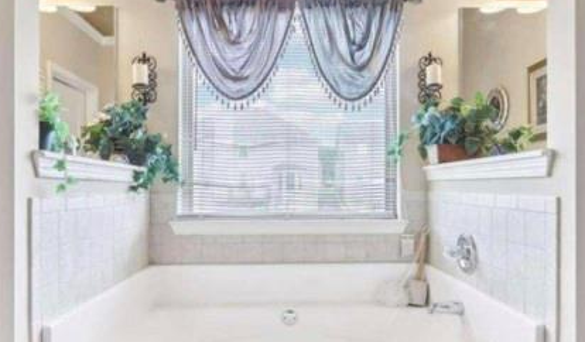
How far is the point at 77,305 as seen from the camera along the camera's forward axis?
1686 millimetres

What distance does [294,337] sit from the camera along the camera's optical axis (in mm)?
2512

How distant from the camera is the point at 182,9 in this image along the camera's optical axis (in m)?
2.65

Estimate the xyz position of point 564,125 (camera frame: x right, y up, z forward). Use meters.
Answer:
(0.74, 0.13, 1.48)

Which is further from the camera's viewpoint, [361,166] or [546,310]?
[361,166]

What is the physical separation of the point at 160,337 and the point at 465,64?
6.81 ft

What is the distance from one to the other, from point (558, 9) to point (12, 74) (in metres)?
1.51

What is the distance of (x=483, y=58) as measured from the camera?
9.35 ft

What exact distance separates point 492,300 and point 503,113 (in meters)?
1.22

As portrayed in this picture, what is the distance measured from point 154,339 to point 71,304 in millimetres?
676

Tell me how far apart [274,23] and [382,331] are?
1621 millimetres

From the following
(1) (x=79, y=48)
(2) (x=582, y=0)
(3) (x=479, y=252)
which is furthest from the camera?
(1) (x=79, y=48)

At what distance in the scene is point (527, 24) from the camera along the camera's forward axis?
2.82 metres

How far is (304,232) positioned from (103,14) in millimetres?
1569

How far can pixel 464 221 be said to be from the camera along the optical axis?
87.9 inches

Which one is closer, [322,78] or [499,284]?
[499,284]

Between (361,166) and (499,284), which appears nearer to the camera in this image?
(499,284)

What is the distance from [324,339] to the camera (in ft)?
8.27

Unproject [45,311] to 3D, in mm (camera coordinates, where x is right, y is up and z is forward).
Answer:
(-721, -411, 1474)

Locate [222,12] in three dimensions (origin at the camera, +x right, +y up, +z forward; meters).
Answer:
(-0.37, 0.83, 2.67)

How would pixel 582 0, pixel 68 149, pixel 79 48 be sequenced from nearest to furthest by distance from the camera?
pixel 582 0, pixel 68 149, pixel 79 48

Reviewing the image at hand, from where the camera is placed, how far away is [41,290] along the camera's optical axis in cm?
144

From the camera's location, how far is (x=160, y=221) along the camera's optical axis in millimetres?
2698
